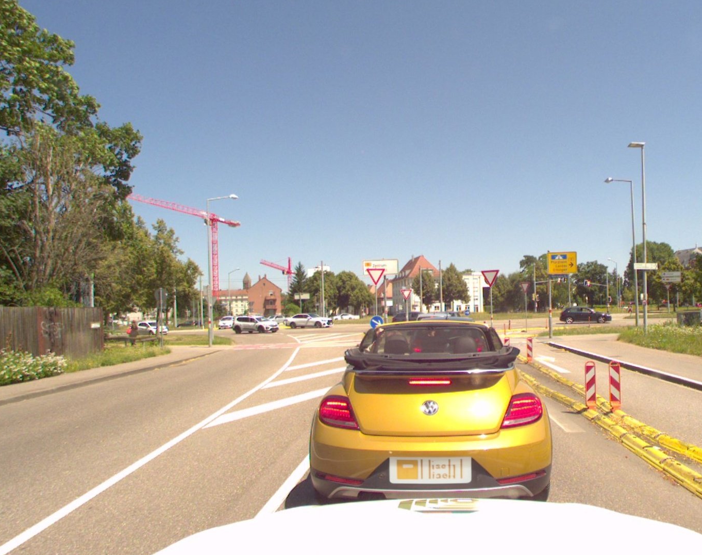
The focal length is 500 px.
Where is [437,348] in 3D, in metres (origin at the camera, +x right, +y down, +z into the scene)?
(0.86, 0.68, 4.67)

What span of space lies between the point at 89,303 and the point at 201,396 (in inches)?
496

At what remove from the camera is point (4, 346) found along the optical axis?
15505 millimetres

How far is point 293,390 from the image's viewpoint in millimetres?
10275

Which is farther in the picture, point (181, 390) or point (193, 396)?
point (181, 390)

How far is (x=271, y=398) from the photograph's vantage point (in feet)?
31.6

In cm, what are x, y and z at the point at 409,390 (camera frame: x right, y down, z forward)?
(44, 79, 348)

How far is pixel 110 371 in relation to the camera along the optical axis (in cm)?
1669

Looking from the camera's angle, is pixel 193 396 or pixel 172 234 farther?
pixel 172 234

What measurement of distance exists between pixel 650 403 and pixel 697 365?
4.48 meters

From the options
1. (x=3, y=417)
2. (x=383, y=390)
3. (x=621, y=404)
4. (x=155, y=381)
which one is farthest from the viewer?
(x=155, y=381)

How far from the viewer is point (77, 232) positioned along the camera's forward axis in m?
19.3

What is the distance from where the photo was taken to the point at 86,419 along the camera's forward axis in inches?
352

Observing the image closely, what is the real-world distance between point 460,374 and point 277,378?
389 inches

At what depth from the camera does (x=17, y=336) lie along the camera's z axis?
16.0 meters

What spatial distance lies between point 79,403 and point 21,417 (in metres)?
1.37

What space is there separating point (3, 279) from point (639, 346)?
2181 cm

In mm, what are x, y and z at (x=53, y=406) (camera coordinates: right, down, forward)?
(-5594, 2519, 10663)

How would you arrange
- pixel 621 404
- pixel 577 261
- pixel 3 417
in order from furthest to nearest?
pixel 577 261, pixel 3 417, pixel 621 404

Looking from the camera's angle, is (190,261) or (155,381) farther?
(190,261)

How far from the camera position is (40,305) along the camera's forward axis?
17770 millimetres

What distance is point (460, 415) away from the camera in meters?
3.24

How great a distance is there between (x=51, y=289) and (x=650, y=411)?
712 inches
